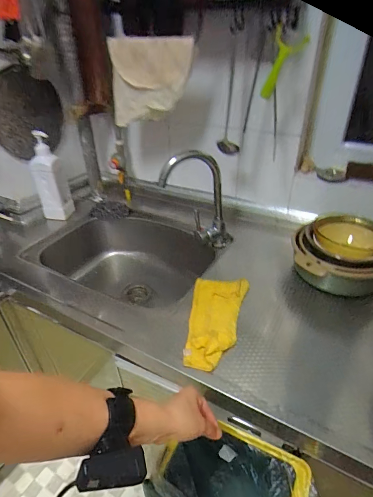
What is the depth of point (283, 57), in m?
0.650
